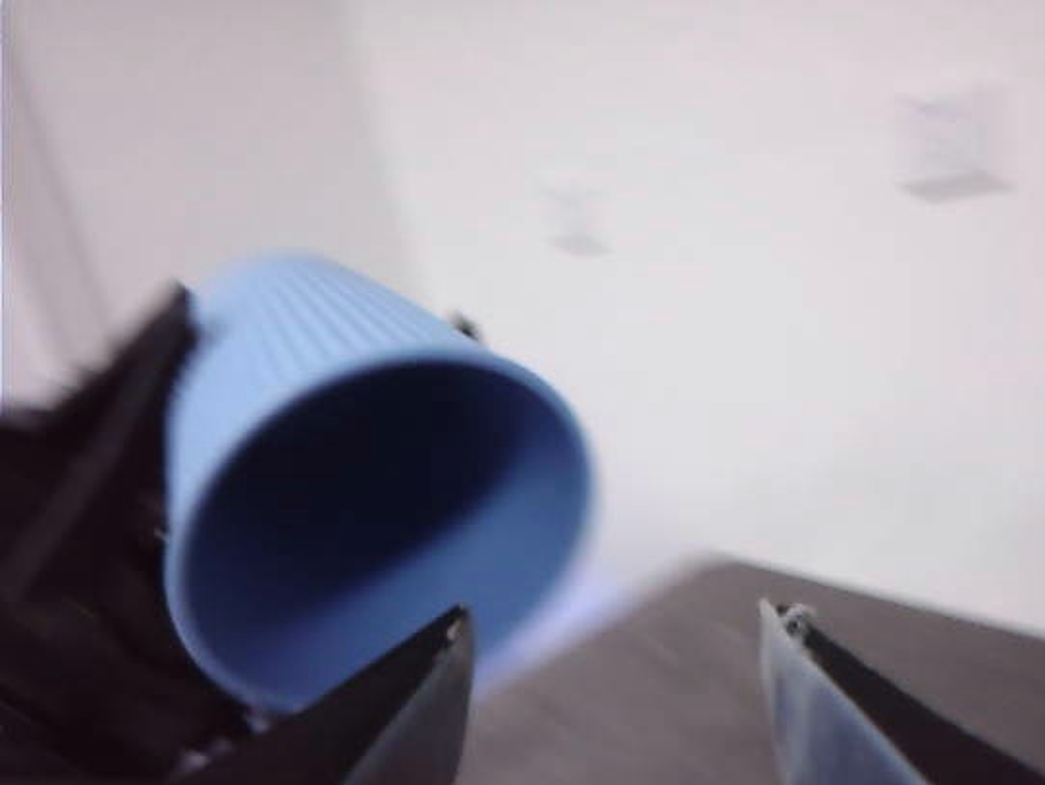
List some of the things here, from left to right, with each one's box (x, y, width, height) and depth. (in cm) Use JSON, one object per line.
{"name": "white wall switch", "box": [540, 166, 69, 91], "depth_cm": 111.0}
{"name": "white wall switch", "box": [897, 87, 111, 114], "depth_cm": 76.8}

